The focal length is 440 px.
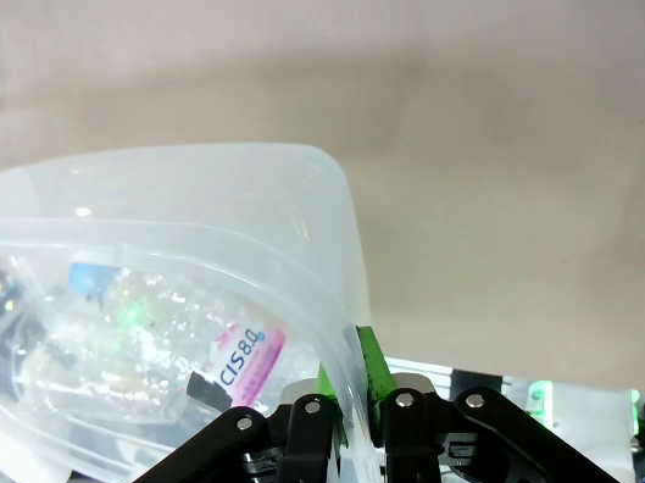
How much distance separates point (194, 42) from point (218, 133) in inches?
3.14

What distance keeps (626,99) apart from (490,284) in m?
0.188

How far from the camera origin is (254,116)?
33.9 cm

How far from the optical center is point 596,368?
1.210ft

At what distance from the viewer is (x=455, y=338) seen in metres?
0.400

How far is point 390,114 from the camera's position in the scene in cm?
30.5

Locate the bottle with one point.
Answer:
(171, 340)

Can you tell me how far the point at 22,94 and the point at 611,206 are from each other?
58.6 centimetres

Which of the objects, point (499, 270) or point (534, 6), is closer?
point (534, 6)

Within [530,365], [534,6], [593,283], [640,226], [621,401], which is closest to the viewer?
[534,6]

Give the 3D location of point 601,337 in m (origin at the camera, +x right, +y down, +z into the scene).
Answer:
(0.259, 0.088, 0.348)

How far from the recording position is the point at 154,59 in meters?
0.334

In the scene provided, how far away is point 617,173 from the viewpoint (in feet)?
0.889

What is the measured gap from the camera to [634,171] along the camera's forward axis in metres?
0.265

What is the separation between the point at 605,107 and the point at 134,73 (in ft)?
1.232

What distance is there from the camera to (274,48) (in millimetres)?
303

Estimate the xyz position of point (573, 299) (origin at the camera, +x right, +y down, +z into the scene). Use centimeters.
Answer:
(21.6, 4.9, 33.8)
